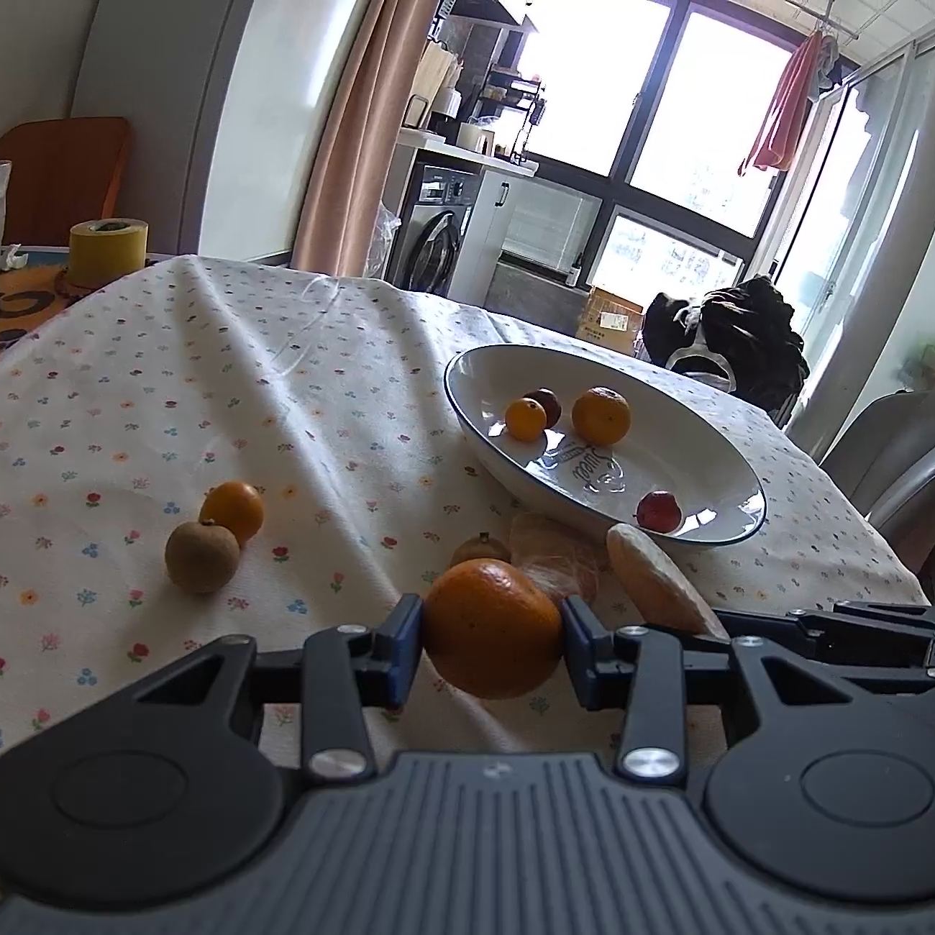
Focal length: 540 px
Suppose the yellow tape roll at 106,251 gets flicked horizontally so it leaves the picture as soon as possible. Does it go left or right? Format: JSON

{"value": "left"}

Starting at the middle of the photo, does the path to the white plate at 618,475 head towards or away from the right border? Format: JSON

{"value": "towards"}

With a dark bar growing down from the image's top, would the yellow tape roll at 106,251 stay uncovered longer than the small orange fruit at 602,417? Format: JSON

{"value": "no"}

In photo terms, if a rope tied to the white plate at 618,475 is pulled rightwards, does the white plate at 618,475 move toward the centre or away from the centre? Format: JSON

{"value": "away from the centre"}

Suppose the frame gets spun around a half turn. Would the dark red fruit at 658,511 then be to the right or left of the yellow tape roll at 106,251? Format: JSON

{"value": "left"}

